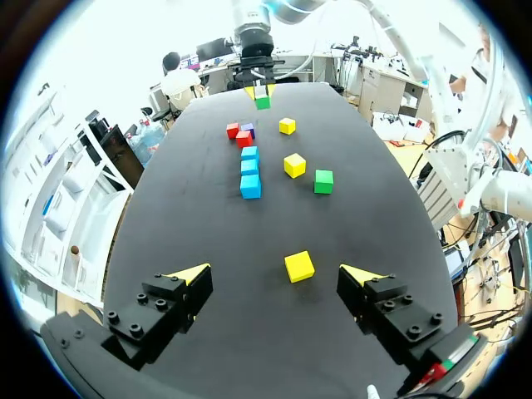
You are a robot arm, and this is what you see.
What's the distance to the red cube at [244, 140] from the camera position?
15.2in
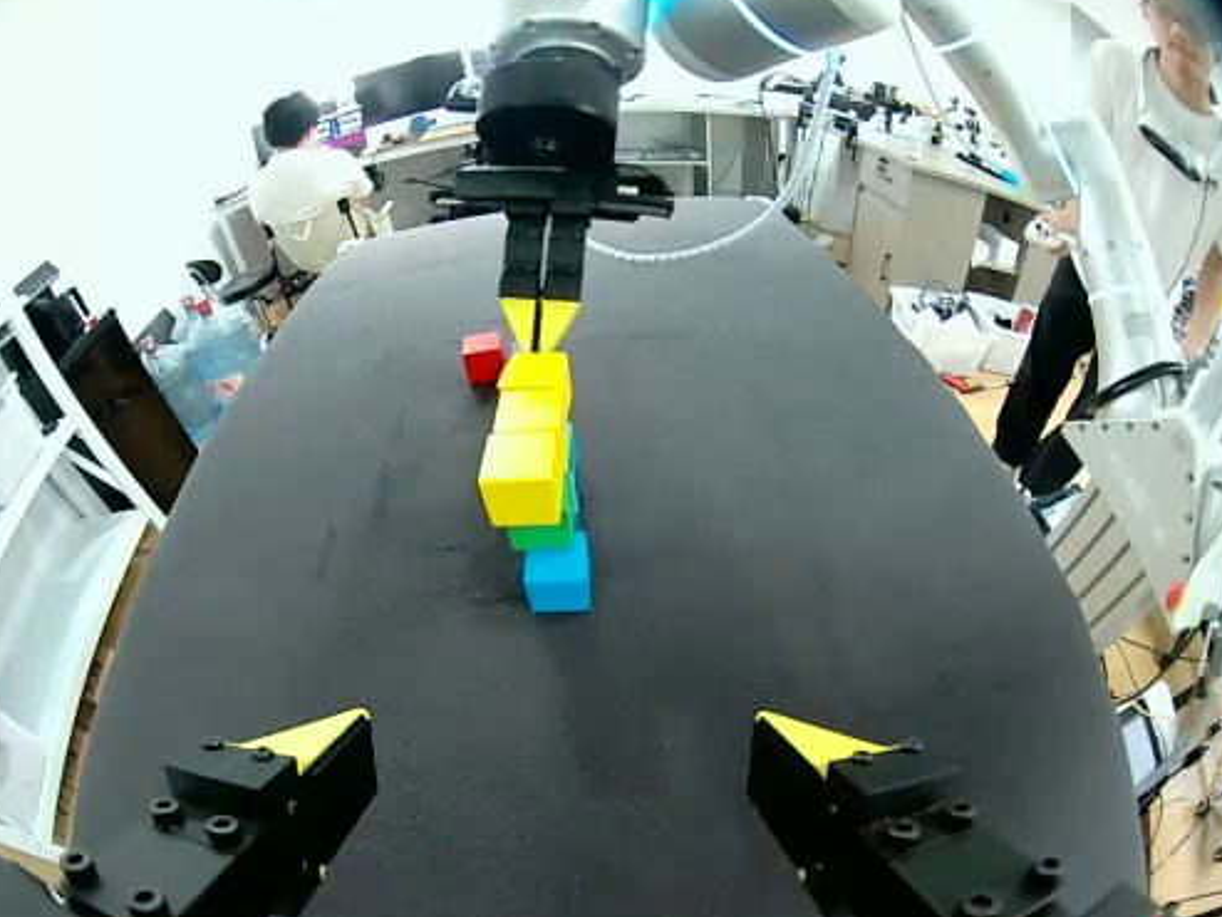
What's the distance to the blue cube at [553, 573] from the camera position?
9.8in
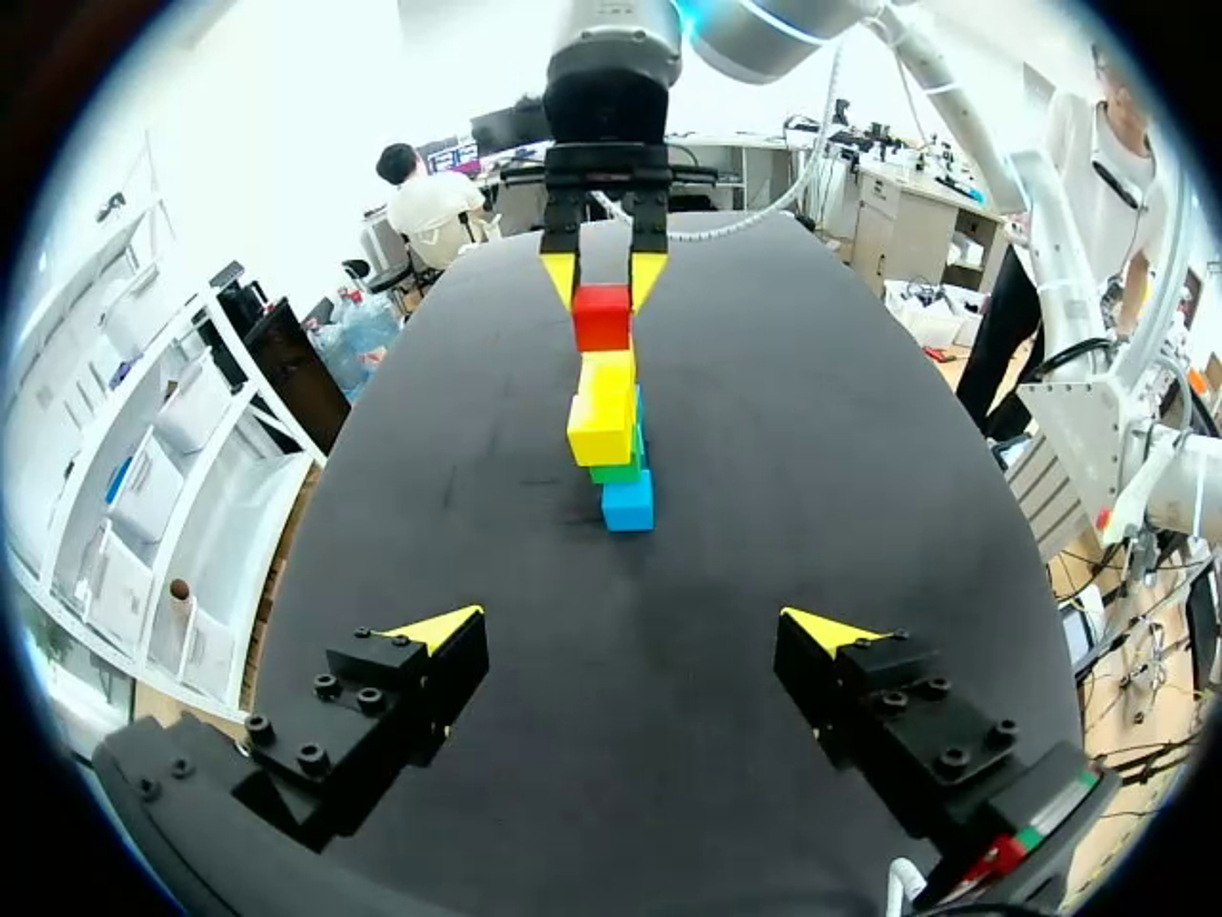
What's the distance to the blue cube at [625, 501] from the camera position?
9.8in
